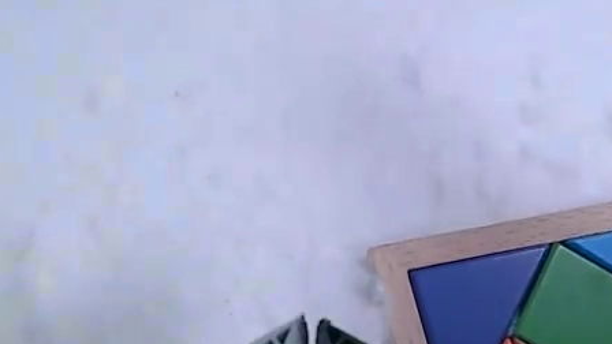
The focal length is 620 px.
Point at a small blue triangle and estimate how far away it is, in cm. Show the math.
Pixel: (467, 299)
Endpoints: (411, 285), (507, 331)
Apparent size = sqrt((507 - 411)^2 + (331 - 285)^2) = 106 px
True size ≈ 3.1 cm
Depth = focal length * true size / apparent size = 620 * 3.1 / 106 = 18.1 cm
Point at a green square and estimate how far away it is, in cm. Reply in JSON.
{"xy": [582, 316], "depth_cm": 18.7}
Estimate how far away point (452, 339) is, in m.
0.181
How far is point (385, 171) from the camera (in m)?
0.206
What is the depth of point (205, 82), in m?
0.210
